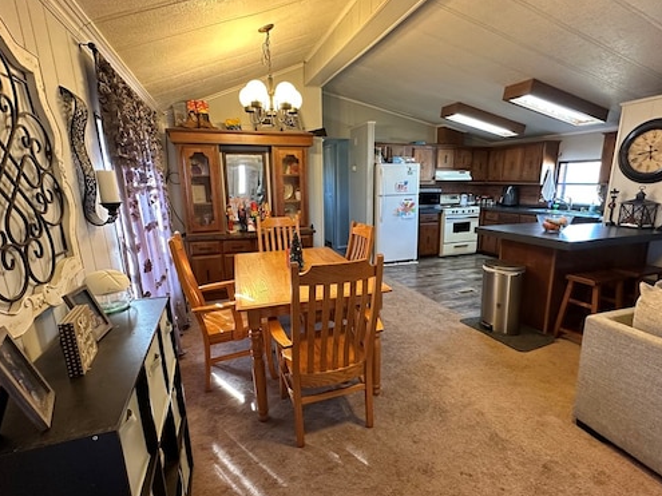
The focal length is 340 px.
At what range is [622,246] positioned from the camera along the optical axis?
3177 millimetres

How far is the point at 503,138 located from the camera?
20.3 ft

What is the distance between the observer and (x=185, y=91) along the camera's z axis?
3587mm

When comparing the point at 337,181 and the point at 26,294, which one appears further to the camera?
the point at 337,181

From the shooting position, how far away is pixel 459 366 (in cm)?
254

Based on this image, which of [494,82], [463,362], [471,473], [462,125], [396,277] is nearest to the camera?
[471,473]

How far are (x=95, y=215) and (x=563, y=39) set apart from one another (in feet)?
11.4

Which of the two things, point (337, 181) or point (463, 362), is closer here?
point (463, 362)

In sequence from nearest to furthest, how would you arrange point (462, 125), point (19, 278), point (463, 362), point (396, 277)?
point (19, 278) → point (463, 362) → point (396, 277) → point (462, 125)

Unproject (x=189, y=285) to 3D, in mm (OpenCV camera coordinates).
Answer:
(-864, 235, 2140)

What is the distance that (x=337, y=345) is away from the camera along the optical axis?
172 cm

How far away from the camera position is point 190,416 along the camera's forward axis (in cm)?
208

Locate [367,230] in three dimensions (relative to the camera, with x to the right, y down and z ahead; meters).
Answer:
(0.30, -0.14, 2.79)

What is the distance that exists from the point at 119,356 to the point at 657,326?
2.23m

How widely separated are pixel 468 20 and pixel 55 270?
126 inches

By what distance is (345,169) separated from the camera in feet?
21.2

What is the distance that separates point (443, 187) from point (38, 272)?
635 centimetres

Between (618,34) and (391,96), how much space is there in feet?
10.6

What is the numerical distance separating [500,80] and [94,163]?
12.7 feet

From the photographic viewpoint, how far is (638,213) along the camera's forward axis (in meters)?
3.25

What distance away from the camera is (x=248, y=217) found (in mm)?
4095

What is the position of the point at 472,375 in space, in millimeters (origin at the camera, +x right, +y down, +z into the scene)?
(1036, 927, 2428)

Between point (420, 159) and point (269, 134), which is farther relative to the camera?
point (420, 159)
